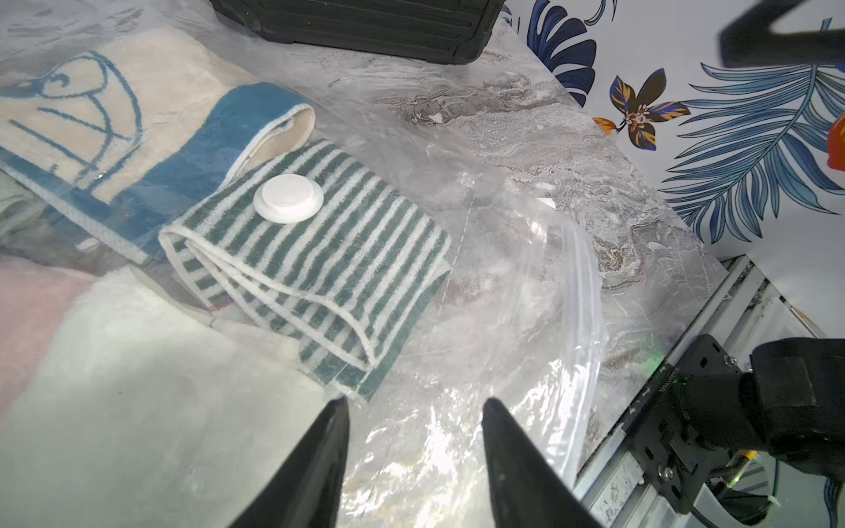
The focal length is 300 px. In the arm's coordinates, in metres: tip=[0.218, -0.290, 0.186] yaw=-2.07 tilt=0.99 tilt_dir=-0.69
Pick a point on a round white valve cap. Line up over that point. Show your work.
Round white valve cap: pixel (288, 196)
Spot straight below the gripper: (358, 420)
Error right in the picture ~ -0.076 m
Error up in the picture ~ 0.150 m
Picture right, in the arm's axes = (cos(yaw), sin(yaw)) = (cos(-2.07), sin(-2.07)) = (-0.479, -0.878)
Picture up, in the arm's axes = (-sin(yaw), cos(yaw)) = (0.878, -0.479)
Move = error right * picture right + error up * picture up = -0.076 * (-0.479, -0.878) + 0.150 * (0.878, -0.479) = (0.168, -0.005) m
Goal = tip + move = (0.218, -0.290) + (0.168, -0.005) = (0.386, -0.295) m
Length of the move = sqrt(0.168**2 + (-0.005)**2) = 0.168 m
Lined up already (within 0.02 m)? 0.168 >= 0.02, so no
